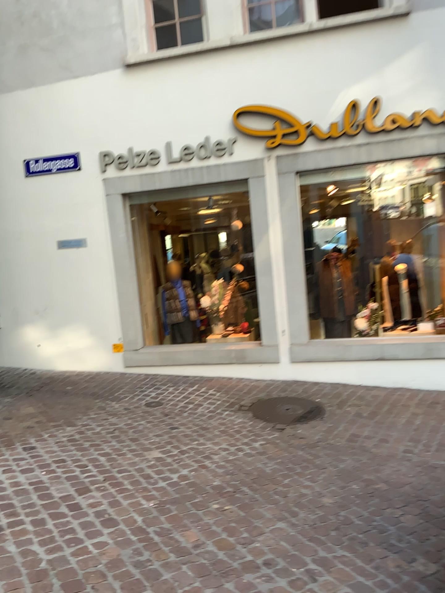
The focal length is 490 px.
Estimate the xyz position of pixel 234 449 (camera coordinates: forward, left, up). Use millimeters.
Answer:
(3738, -81, -1173)

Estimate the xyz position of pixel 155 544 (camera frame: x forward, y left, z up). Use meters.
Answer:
(2.44, 0.34, -1.24)

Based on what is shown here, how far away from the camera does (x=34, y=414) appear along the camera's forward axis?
4426mm

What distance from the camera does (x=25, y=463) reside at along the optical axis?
3.35m

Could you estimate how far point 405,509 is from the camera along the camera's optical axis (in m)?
2.85

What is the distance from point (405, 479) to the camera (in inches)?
128

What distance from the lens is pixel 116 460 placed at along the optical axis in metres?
3.45

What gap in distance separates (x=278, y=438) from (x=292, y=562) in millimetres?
1688

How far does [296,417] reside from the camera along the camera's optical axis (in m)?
4.53

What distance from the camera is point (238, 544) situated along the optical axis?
2.46 metres

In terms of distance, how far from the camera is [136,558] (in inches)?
91.7

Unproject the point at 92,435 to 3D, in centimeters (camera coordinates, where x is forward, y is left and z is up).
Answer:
(394, 105, -113)

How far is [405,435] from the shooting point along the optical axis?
403 centimetres

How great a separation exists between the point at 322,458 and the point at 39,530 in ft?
6.45
